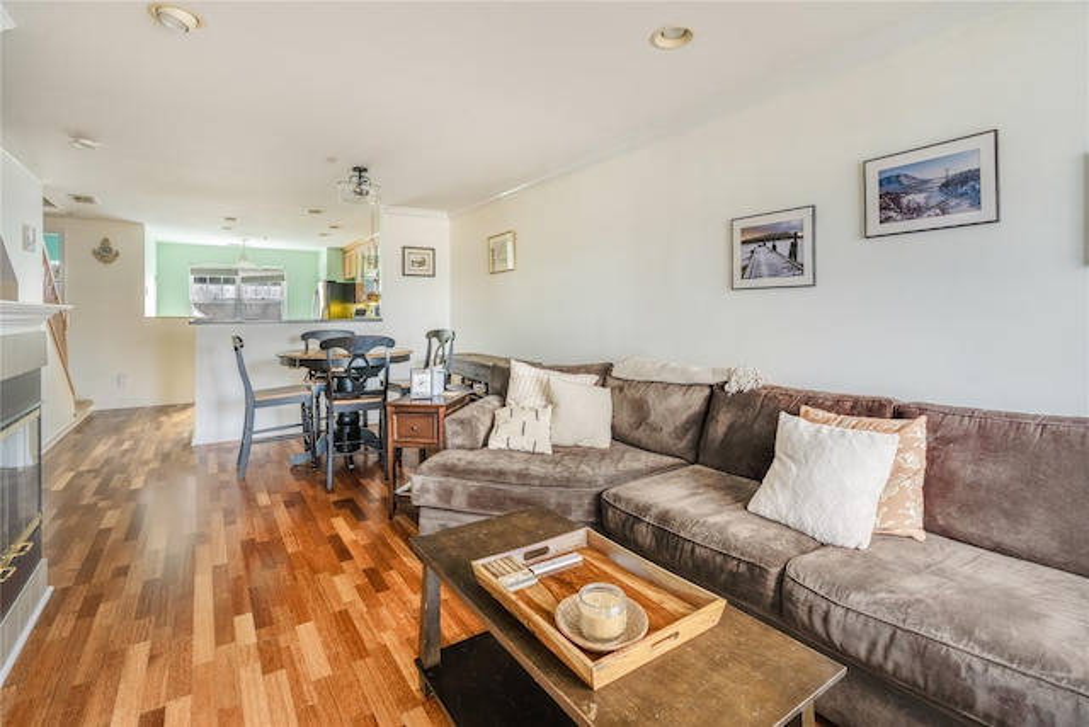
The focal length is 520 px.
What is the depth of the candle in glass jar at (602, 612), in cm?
106.6
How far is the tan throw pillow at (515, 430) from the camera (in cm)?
273.8
